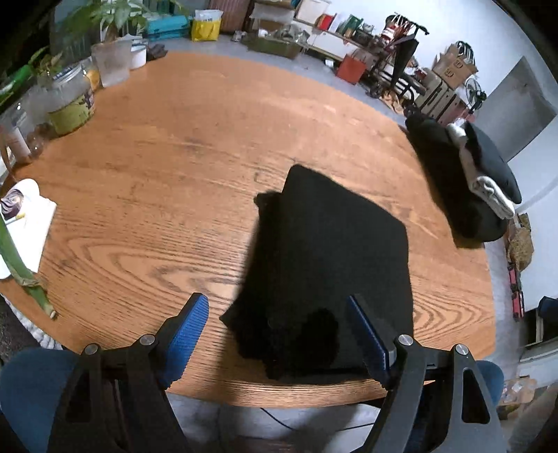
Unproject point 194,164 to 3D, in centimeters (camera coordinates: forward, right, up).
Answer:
(23.2, -9.8, 8.7)

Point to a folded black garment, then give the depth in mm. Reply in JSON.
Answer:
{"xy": [331, 264], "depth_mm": 169}

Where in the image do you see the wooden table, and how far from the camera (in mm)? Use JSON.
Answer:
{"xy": [181, 167], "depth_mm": 224}

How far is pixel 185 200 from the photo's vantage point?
0.688 ft

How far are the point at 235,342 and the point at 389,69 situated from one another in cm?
235.6

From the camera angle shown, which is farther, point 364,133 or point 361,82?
point 361,82

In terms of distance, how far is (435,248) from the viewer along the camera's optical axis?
33.9cm

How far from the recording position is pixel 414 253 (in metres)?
0.307

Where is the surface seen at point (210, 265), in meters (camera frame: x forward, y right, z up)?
(0.194, -0.062, -0.026)

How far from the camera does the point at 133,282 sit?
161 mm

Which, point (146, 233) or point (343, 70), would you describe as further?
point (343, 70)

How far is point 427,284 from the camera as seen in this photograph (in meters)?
0.294

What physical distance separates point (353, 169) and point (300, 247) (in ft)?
0.794

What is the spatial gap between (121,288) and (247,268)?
125 millimetres

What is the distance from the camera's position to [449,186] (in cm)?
41.9

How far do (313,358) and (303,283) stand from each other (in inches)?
2.22

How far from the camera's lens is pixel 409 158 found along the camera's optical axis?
1.475ft

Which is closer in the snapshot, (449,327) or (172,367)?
(172,367)

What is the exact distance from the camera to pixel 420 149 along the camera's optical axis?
1.621 ft
